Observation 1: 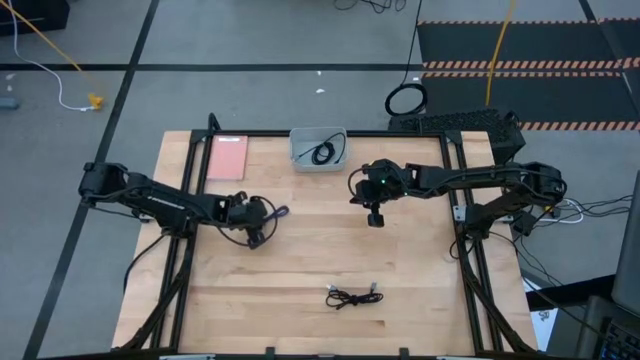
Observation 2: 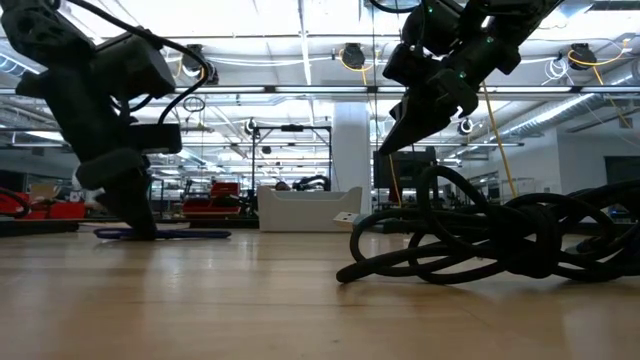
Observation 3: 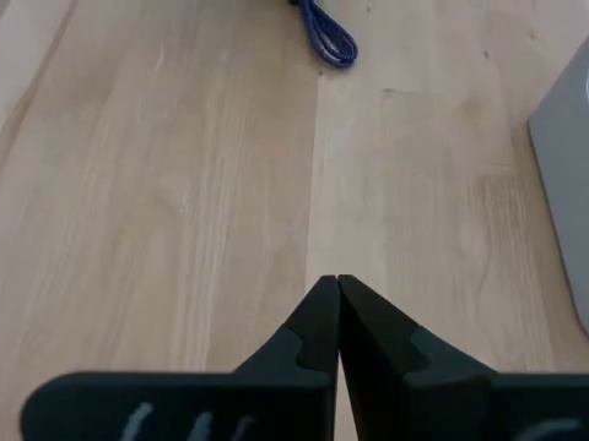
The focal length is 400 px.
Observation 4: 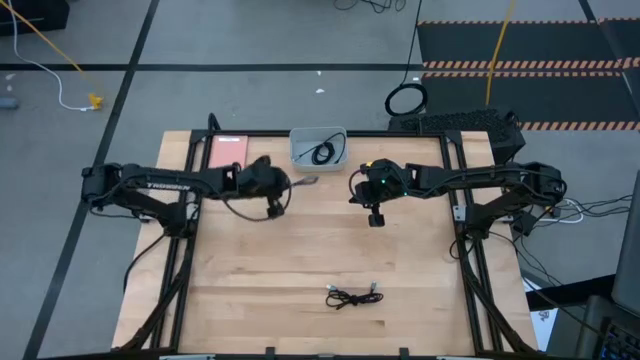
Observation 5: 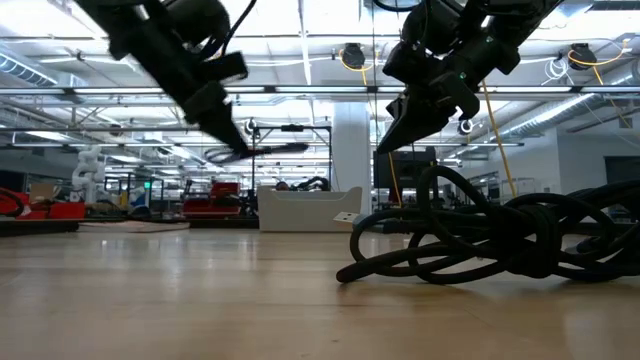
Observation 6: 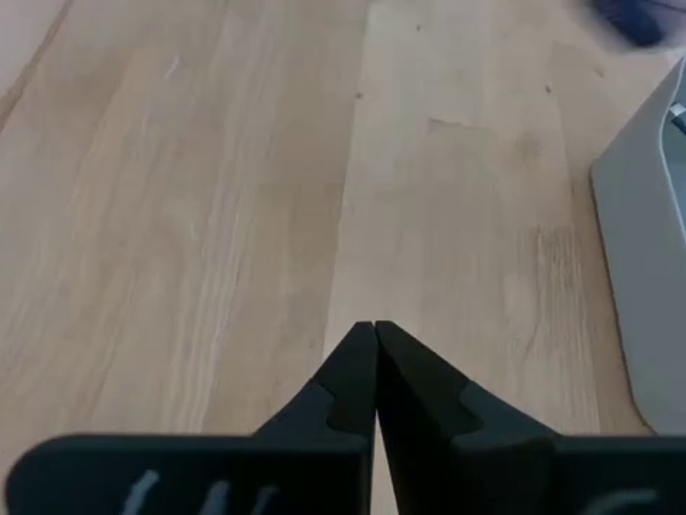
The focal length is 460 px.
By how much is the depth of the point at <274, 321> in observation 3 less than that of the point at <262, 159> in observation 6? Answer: 5cm
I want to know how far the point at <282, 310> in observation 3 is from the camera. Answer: 22cm
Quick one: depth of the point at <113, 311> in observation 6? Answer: 21cm
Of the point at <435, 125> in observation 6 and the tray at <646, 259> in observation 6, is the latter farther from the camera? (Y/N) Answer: N
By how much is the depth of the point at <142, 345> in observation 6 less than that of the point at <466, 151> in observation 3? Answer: 7cm
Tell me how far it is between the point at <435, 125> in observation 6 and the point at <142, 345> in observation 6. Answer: 21cm
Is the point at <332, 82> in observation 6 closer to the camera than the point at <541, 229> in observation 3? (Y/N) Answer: N
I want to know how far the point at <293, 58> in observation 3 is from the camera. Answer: 29cm
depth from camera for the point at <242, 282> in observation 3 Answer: 22cm
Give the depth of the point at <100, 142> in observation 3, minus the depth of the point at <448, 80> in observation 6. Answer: -6cm
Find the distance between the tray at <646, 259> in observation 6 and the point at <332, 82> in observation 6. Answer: 20cm
